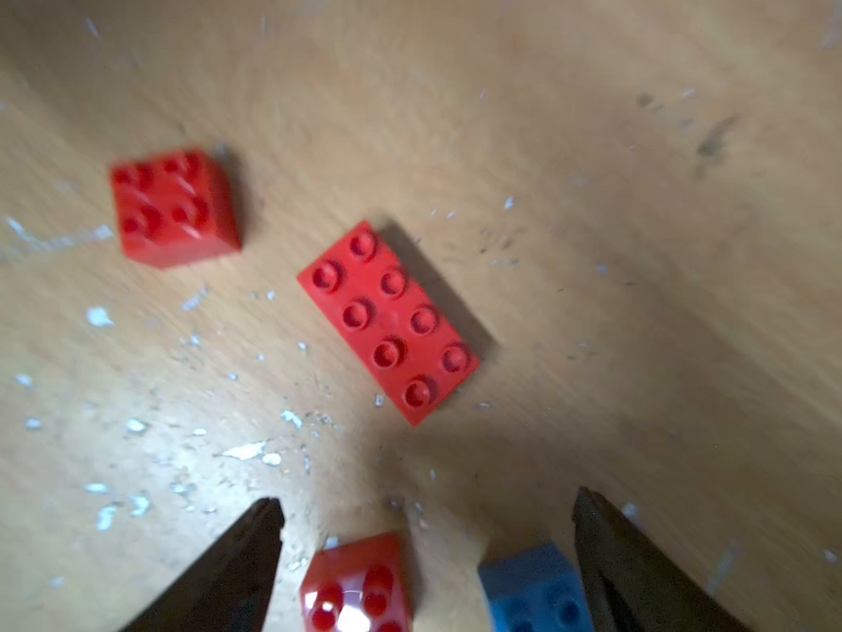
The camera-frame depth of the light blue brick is 11.5 cm.
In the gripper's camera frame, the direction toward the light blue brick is down.
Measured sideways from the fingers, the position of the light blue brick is 3.7 cm to the right.
